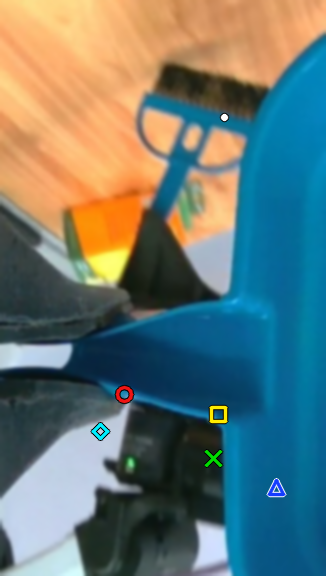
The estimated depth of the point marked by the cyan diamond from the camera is 940 millimeters.
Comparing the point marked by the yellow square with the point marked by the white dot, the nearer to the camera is the point marked by the yellow square.
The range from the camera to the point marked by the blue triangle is 120 millimeters.
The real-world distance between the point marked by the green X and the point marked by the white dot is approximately 276 millimeters.
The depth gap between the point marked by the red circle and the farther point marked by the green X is 316 millimeters.
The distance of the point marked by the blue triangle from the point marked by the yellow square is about 19 millimeters.
